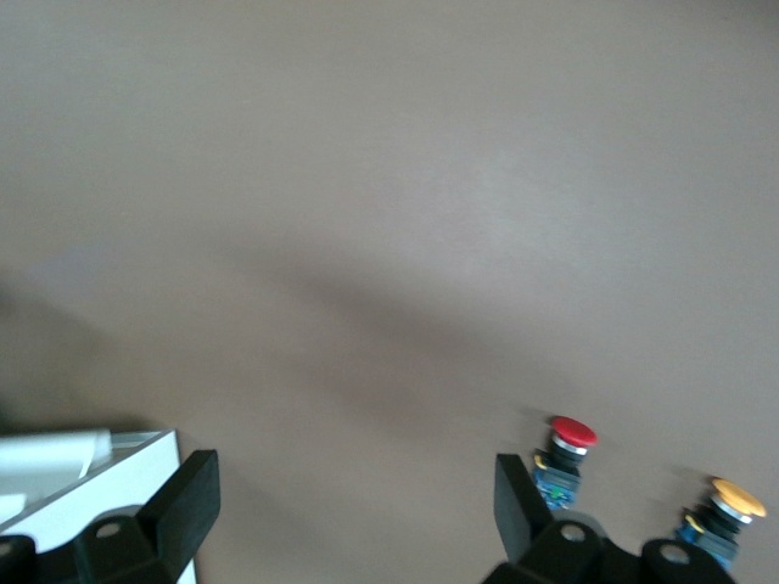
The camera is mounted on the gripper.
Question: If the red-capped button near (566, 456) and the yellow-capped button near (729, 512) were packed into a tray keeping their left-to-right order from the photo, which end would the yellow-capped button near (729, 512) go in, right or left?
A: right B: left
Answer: A

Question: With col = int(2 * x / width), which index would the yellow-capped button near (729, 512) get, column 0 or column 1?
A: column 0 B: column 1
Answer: B

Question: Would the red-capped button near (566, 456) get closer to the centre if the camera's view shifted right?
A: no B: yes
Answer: B

